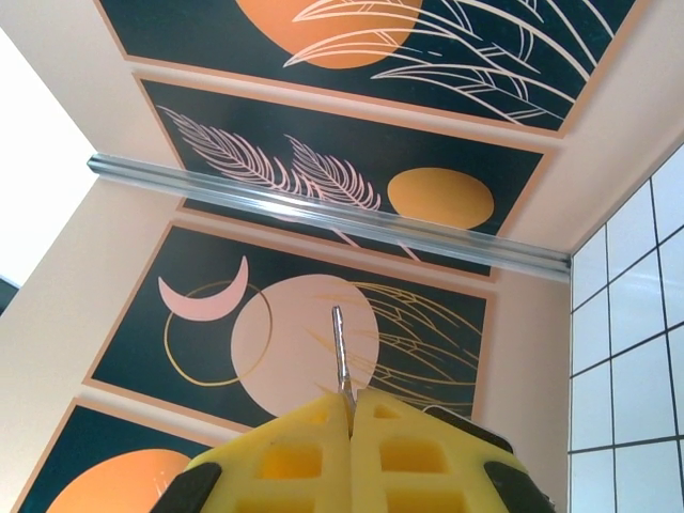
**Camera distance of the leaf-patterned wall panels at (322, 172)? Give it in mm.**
About 733 mm from the camera.

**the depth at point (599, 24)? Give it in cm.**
Approximately 41 cm.

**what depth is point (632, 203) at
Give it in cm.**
Roughly 53 cm from the viewpoint.

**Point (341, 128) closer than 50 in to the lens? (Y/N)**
Y

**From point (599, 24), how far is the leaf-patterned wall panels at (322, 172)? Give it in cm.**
Roughly 44 cm in a straight line.

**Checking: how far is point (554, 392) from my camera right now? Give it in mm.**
About 658 mm from the camera.

